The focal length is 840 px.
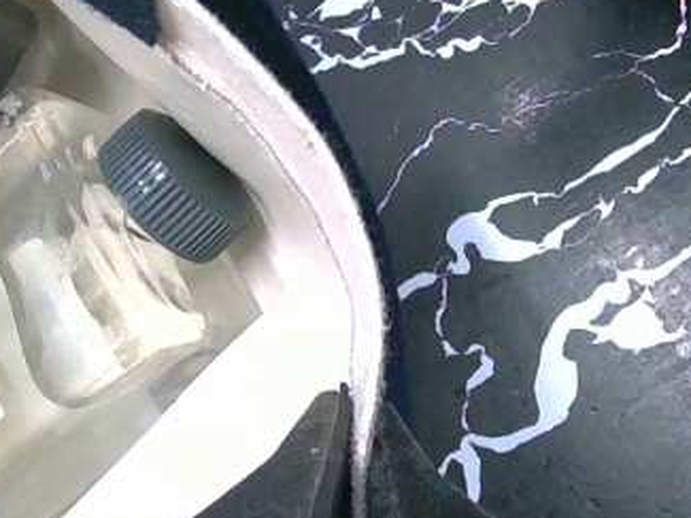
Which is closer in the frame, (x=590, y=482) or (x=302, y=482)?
(x=302, y=482)

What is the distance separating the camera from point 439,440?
22.9 cm

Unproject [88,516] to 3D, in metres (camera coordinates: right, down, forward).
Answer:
(-0.070, 0.071, 0.225)

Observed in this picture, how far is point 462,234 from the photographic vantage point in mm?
242

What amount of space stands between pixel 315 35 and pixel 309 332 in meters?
0.107

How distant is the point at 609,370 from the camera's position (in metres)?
0.224

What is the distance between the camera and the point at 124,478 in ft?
0.733

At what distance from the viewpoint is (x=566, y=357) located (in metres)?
0.228

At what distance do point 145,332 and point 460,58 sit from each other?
0.126 meters

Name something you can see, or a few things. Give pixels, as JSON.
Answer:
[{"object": "clear grey-capped bottle", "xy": [83, 260]}]

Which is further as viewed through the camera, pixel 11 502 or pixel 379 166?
pixel 379 166

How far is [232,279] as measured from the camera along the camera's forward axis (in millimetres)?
209

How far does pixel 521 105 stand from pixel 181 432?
13.4 cm

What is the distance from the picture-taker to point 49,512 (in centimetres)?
22.7

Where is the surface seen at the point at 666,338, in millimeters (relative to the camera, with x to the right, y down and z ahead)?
(87, 22, 223)

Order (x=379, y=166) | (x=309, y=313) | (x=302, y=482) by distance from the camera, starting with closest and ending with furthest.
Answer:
(x=302, y=482)
(x=309, y=313)
(x=379, y=166)

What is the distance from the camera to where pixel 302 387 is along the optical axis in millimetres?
203
